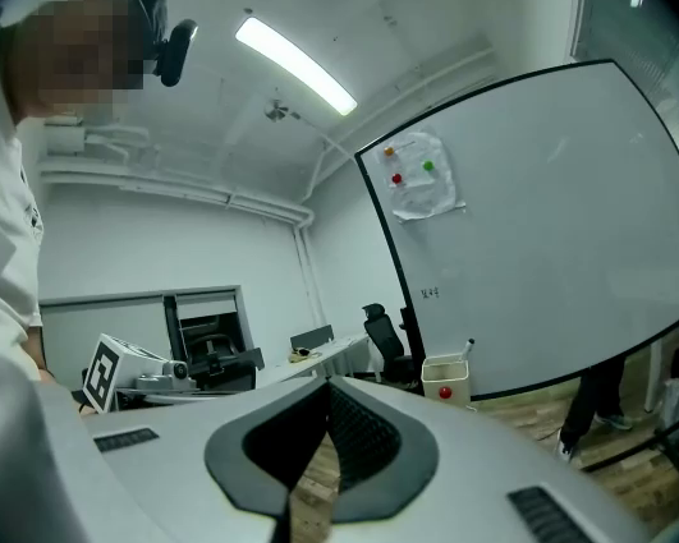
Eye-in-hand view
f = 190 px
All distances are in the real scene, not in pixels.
1. Checking: how far is the point at 258,336 from the point at 347,136?
297 cm
2. How far off is the point at 258,336 from whoever took this picture?
214 cm
3. Can you tell me which is farther away, the point at 200,152 or the point at 342,364?
the point at 342,364
4. Say how far the point at 274,197 is from the point at 342,364.
264 cm
5. What's nearer the camera in this picture, the point at 274,197 or the point at 159,252?
the point at 159,252
6. How far is the point at 453,216 to the point at 159,252?
246 cm
7. Can you tell how far the point at 453,216 is from the camera?
50 cm
